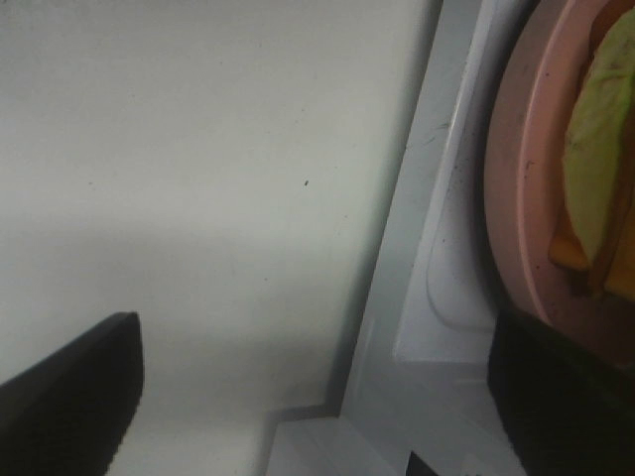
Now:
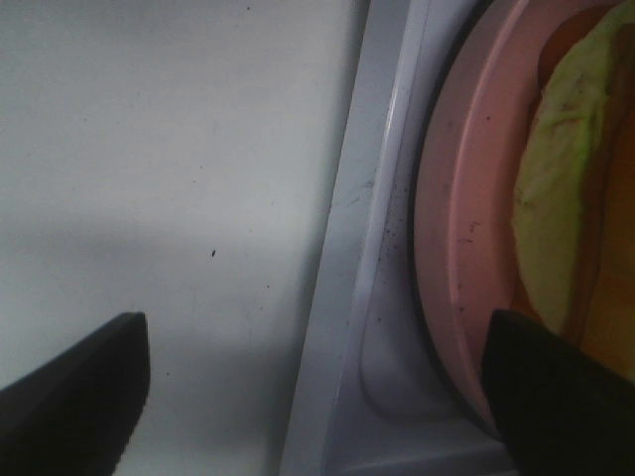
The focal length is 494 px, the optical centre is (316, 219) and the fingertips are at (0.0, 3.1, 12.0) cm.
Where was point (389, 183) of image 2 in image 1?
[462, 125]
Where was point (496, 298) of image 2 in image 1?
[542, 229]
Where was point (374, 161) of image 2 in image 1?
[450, 106]
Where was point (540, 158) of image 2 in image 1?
[589, 107]
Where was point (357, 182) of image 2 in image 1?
[433, 125]
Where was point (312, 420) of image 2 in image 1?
[385, 322]
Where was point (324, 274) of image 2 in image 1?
[400, 202]
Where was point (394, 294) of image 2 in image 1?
[457, 221]
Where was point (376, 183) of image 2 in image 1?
[451, 125]
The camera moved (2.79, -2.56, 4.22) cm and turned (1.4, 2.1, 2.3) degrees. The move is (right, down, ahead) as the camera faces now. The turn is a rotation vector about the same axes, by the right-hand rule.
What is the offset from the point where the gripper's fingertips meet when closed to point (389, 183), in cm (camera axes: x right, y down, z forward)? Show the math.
Same point in image 1: (462, 125)
Lens distortion: small
Corrected for the turn = (462, 125) rotated by (-1.4, -2.1, -2.3) degrees = (438, 133)
Shift in y = 133 − 183 = -50 px
Pixels from centre = 133 − 219 = -86 px
Depth = (focal length × move down − pixels from centre × move ahead) / shift = (494 × (-2.56) − (-86) × 4.22) / (-50) = (-1264.64 − (-362.92)) / (-50) = -901.72 / (-50) = 18.0 cm
Right of the camera = (x − centre x) × depth / focal length = (389 − 316) × 18.0 / 494 = 2.7 cm
Down from the camera = (y − centre y) × depth / focal length = (183 − 219) × 18.0 / 494 = -1.3 cm
Offset = (right, down, depth) − fingertips = (2.7, -1.3, 18.0) − (0.0, 3.1, 12.0) = (2.7, -4.4, 6.0) cm
Between the fingers? no
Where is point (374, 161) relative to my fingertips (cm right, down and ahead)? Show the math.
Same point in image 1: (450, 106)
Lens distortion: small
Corrected for the turn = (450, 106) rotated by (-1.4, -2.1, -2.3) degrees = (426, 115)
Shift in x = 426 − 374 = 52 px
Pixels from centre = 426 − 316 = 110 px
Depth = (focal length × move right − pixels from centre × move ahead) / shift = (494 × 2.79 − 110 × 4.22) / 52 = (1378.26 − 464.2) / 52 = 914.06 / 52 = 17.6 cm
Right of the camera = (x − centre x) × depth / focal length = (374 − 316) × 17.6 / 494 = 2.1 cm
Down from the camera = (y − centre y) × depth / focal length = (161 − 219) × 17.6 / 494 = -2.1 cm
Offset = (right, down, depth) − fingertips = (2.1, -2.1, 17.6) − (0.0, 3.1, 12.0) = (2.1, -5.2, 5.6) cm
Between the fingers? no
